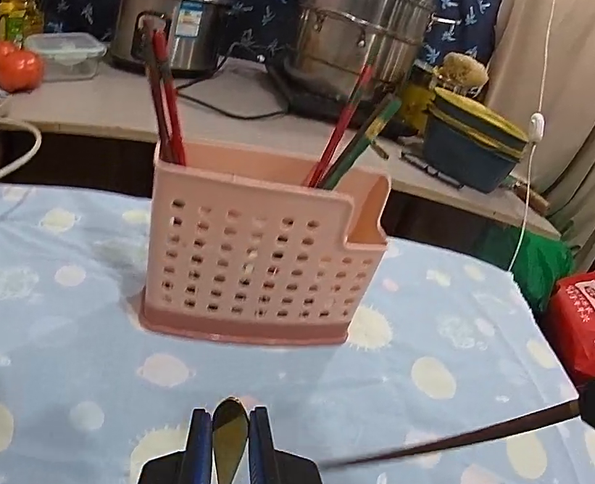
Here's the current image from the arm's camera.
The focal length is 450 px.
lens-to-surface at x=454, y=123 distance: 80 cm
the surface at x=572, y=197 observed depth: 128 cm
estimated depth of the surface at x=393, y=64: 85 cm
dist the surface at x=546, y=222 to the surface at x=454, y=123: 32 cm
